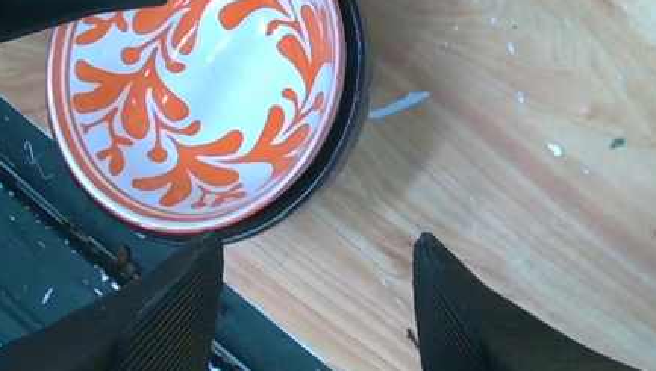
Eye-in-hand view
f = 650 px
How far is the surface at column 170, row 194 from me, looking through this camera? Roughly 24.1 cm.
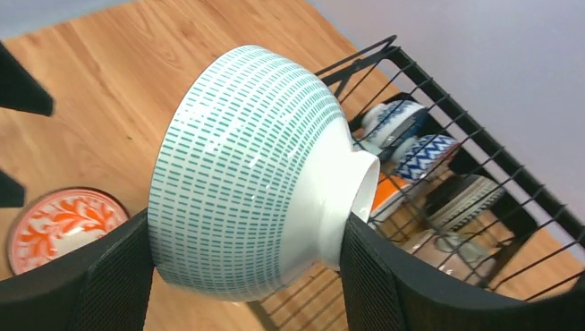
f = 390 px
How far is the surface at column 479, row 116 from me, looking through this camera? Roughly 67.5 cm.
